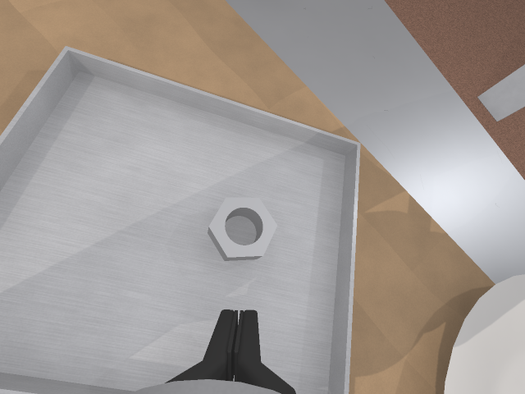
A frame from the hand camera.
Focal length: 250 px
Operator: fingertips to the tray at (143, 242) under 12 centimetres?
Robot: Yep
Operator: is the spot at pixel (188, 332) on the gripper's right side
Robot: Nope
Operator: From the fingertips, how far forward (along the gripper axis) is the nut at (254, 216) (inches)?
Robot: Close to 1.4 inches.
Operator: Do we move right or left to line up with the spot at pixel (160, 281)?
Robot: Left!
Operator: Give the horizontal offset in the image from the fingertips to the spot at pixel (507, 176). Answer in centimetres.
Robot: Looks like 23.3 centimetres right.
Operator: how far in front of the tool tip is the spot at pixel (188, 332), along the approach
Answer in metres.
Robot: Around 0.007 metres forward.
